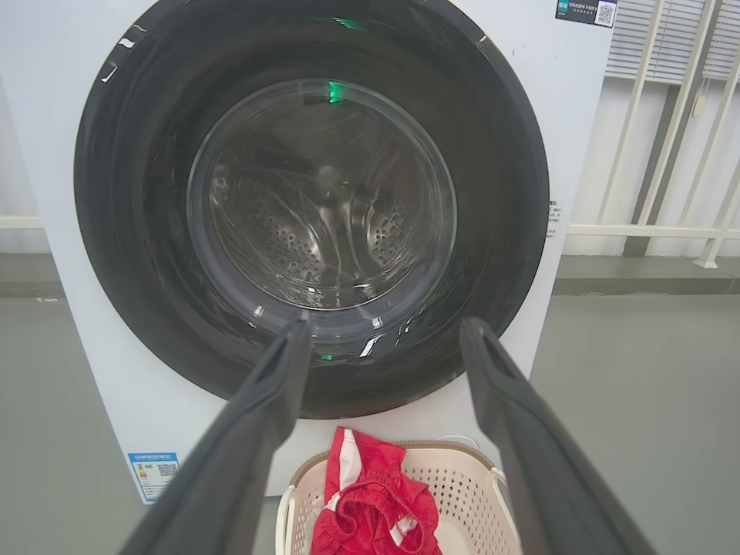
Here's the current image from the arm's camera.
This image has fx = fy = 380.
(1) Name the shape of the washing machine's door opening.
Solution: The door opening is round.
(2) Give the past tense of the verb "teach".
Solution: The past tense of "teach" is "taught".
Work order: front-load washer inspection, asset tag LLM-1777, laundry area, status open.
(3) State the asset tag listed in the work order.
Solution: The asset tag is LLM-1777.
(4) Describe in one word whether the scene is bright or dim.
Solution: Bright
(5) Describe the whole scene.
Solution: A white front-loading washing machine with a wide dark ring around its empty drum stands on a grey floor. A cream basket holding red fabric sits in front of it, between two dark gripper fingers. A pale railing and window blinds are visible in the background on the right.
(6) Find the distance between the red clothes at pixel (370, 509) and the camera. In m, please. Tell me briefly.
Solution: The red clothes at pixel (370, 509) sits 0.490 m from the camera.
